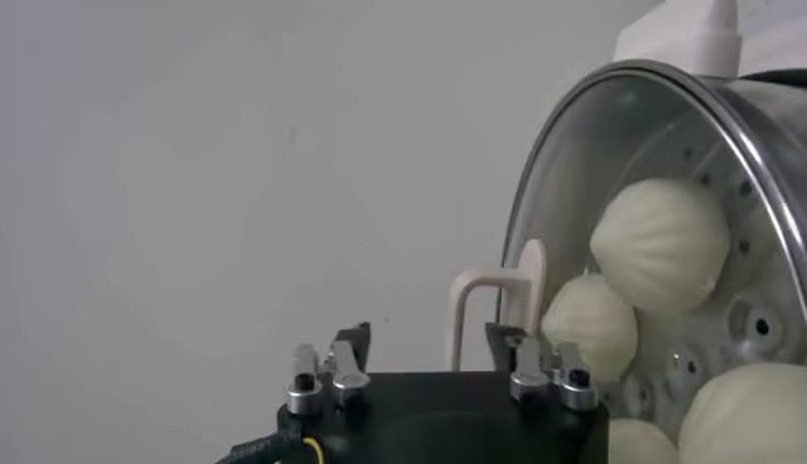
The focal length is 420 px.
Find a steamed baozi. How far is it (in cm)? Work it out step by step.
Location: (660, 238)
Opposite edges: (659, 179), (659, 310)
Span in the image = 310 - 179 = 131 px
Actual span ≈ 6.8 cm
Distance from the camera = focal length × actual span / span in the image = 420 × 6.8 / 131 = 21.8 cm
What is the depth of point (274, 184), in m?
0.51
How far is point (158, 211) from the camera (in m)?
0.51
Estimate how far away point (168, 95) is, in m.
0.51
